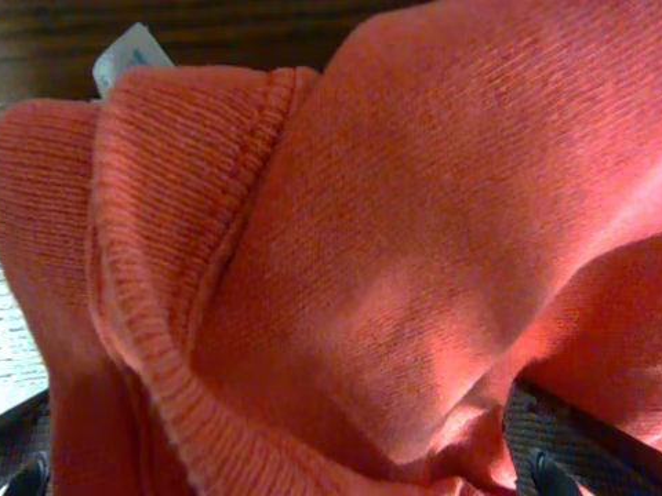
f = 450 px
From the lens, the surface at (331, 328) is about 5.7 cm away.
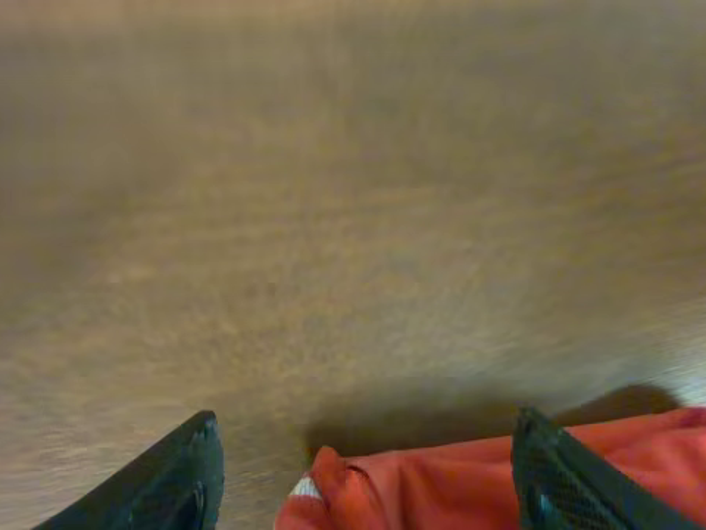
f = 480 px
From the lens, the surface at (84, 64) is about 19.5 cm away.
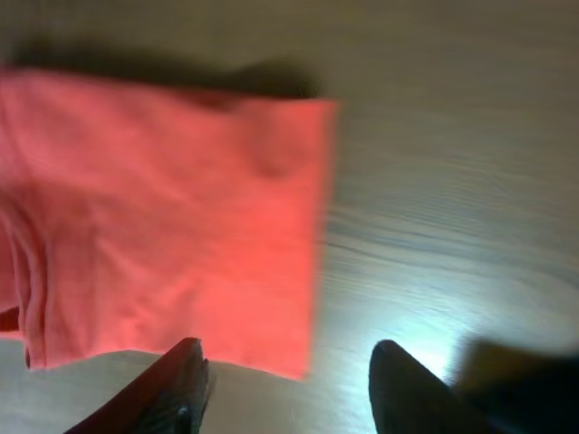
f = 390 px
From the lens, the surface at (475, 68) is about 23.1 cm away.
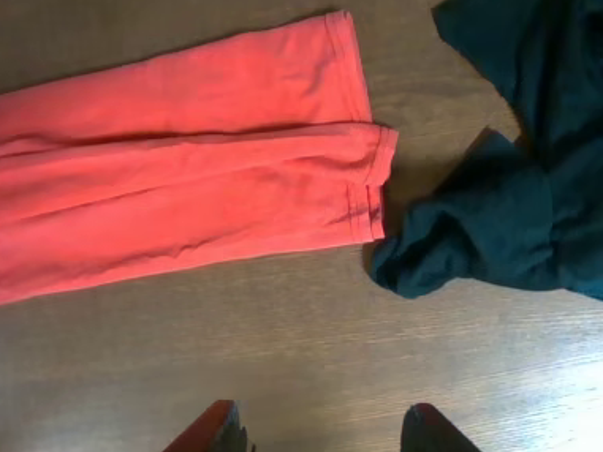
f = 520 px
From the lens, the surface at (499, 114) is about 39.5 cm away.
